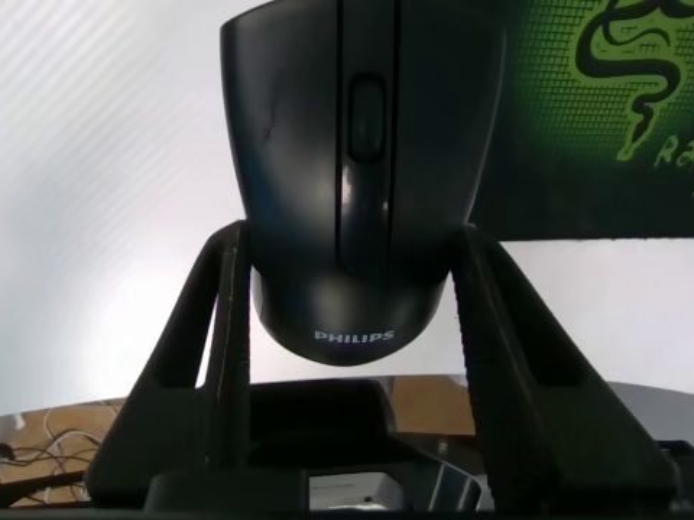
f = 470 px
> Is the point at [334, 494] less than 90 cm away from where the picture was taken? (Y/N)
Y.
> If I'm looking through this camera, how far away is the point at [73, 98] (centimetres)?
20.2 cm.
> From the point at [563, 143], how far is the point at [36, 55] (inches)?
10.6 in.
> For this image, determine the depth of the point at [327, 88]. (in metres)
0.091 m.
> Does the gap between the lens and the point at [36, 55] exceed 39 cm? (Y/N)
N.
